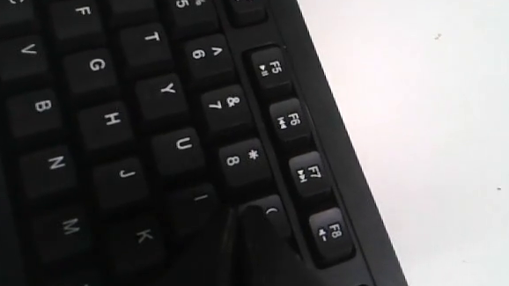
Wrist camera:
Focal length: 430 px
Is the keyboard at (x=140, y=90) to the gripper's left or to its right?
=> Confirmed: left.
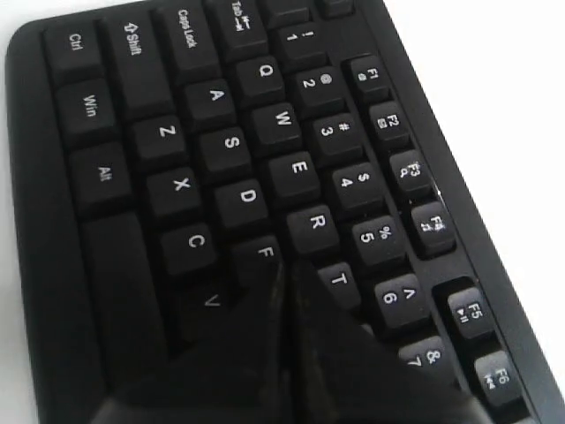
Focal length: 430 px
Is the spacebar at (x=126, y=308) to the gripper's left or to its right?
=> Confirmed: left.
